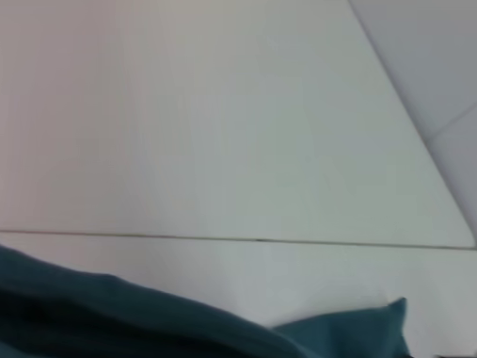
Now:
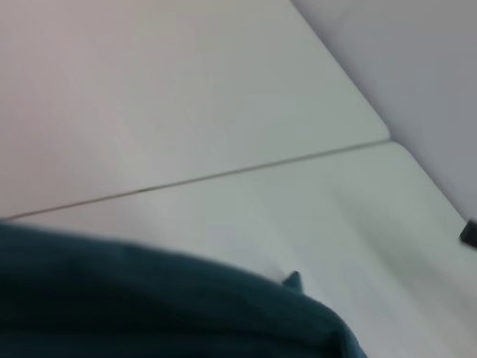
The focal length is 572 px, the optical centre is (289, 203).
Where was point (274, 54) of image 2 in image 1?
[383, 145]
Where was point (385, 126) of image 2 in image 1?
[471, 235]
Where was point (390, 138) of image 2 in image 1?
[475, 247]
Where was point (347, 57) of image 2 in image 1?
[447, 163]
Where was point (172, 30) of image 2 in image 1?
[303, 105]
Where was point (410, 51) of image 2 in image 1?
out of view
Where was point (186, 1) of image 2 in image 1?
[317, 82]
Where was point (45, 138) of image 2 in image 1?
[193, 172]
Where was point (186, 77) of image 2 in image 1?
[309, 148]
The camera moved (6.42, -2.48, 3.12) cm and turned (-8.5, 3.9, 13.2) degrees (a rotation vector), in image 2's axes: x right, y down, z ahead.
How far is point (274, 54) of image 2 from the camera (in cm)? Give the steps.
In image 1: (383, 145)
Lens distortion: small
With the camera's turn undone = (383, 145) rotated by (8.5, -3.9, -13.2) degrees = (320, 43)
Shift in x = 320 − 274 = 46 px
Pixels from centre = 320 − 289 = 31 px
Depth = (focal length × move right − pixels from centre × move ahead) / shift = (572 × 6.42 − 31 × 3.12) / 46 = (3672.24 − 96.72) / 46 = 3575.52 / 46 = 77.7 cm
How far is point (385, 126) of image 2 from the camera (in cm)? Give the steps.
In image 1: (471, 235)
Lens distortion: small
With the camera's turn undone = (471, 235) rotated by (8.5, -3.9, -13.2) degrees = (423, 113)
Shift in x = 423 − 385 = 38 px
Pixels from centre = 423 − 289 = 134 px
Depth = (focal length × move right − pixels from centre × move ahead) / shift = (572 × 6.42 − 134 × 3.12) / 38 = (3672.24 − 418.08) / 38 = 3254.16 / 38 = 85.6 cm
